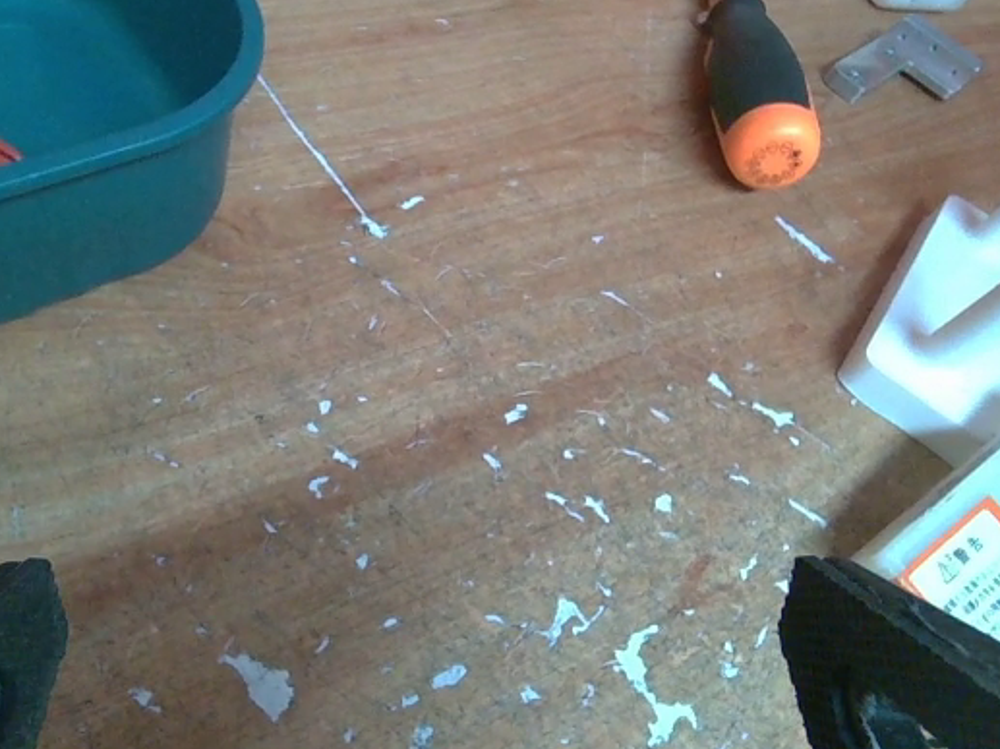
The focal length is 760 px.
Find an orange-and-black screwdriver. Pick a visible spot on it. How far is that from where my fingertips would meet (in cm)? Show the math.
Where the fingertips would meet: pixel (421, 596), depth ≈ 9.5 cm
Orange-and-black screwdriver: pixel (764, 119), depth ≈ 27.6 cm
Forward = object depth - fingertip depth = 27.6 - 9.5 = 18.1 cm
Right of the fingertips ≈ 12.8 cm
Down from the fingertips ≈ -11.1 cm
Total distance = √(forward² + right² + down²) = √(18.1² + 12.8² + (-11.1)²) = 24.8 cm
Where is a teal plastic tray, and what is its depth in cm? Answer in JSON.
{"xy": [43, 2], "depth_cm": 27.0}
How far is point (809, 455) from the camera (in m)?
0.24
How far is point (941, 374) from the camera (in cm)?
24.7
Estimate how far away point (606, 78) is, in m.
0.33
